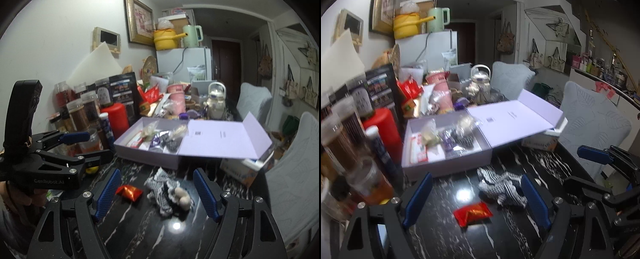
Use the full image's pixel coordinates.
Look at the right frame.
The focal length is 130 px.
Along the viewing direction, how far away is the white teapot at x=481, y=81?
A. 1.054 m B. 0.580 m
B. 0.580 m
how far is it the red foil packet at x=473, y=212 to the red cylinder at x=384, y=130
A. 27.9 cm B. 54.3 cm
A. 27.9 cm
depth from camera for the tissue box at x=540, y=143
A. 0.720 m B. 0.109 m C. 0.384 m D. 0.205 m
C. 0.384 m
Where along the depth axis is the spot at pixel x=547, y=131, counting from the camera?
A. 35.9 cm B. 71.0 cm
A. 35.9 cm
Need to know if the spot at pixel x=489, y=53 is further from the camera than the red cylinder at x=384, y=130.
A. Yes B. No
A. Yes
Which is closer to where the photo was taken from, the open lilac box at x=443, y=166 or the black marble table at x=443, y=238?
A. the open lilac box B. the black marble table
B. the black marble table
